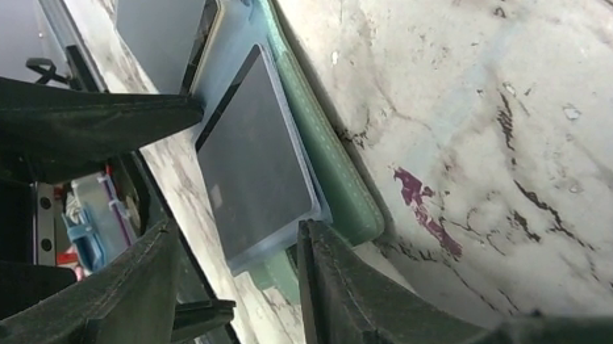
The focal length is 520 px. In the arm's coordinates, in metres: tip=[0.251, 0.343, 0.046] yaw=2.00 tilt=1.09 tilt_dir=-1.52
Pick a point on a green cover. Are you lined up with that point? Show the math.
Green cover: at (357, 215)
Spot straight below the gripper: (293, 212)
Gap right in the image ≈ 0.018 m
Gap up in the image ≈ 0.007 m
Image right, in the arm's axes = (cos(yaw), sin(yaw)) = (cos(2.00), sin(2.00)) = (-0.416, 0.909)
Image up, in the arm's axes = (-sin(yaw), cos(yaw)) = (-0.909, -0.416)
Move = gap right · image right + gap up · image up = 0.018 · (-0.416, 0.909) + 0.007 · (-0.909, -0.416) = (-0.014, 0.013) m
Goal = tip + move = (0.251, 0.343) + (-0.014, 0.013) = (0.237, 0.356) m
Length of the move = √((-0.014)² + 0.013²) = 0.019 m
Lined up (within 0.02 m)? 0.019 < 0.02, so yes
